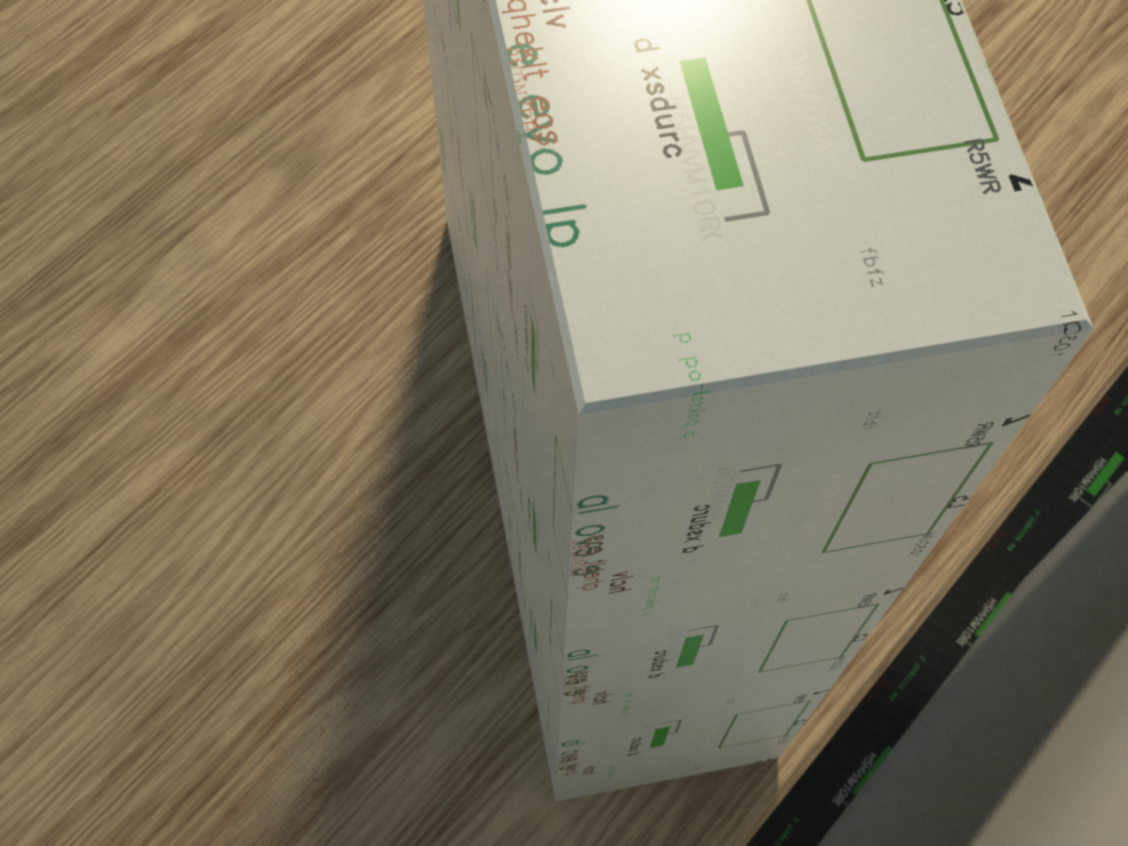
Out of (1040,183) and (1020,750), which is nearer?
(1040,183)

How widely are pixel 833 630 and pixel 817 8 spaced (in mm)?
111

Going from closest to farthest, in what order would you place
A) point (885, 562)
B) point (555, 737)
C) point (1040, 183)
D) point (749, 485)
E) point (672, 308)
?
point (672, 308) → point (749, 485) → point (885, 562) → point (555, 737) → point (1040, 183)

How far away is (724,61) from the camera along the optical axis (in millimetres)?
156

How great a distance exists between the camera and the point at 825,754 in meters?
1.194

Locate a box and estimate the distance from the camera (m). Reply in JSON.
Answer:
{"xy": [731, 341], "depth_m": 0.141}

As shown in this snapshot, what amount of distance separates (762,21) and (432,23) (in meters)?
0.146

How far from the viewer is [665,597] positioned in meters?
0.199

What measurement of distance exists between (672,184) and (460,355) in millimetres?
231

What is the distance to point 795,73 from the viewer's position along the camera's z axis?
15.6cm

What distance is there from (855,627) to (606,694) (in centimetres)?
4.4

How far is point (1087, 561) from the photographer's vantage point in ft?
2.560

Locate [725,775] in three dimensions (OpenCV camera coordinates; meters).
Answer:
(0.038, 0.083, 0.330)

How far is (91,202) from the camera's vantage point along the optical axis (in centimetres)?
39.6

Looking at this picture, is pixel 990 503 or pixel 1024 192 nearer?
pixel 1024 192

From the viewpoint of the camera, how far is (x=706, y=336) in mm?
141

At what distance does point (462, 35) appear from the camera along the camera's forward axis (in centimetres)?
21.2

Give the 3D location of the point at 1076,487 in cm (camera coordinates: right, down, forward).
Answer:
(47.5, 6.0, 130.3)
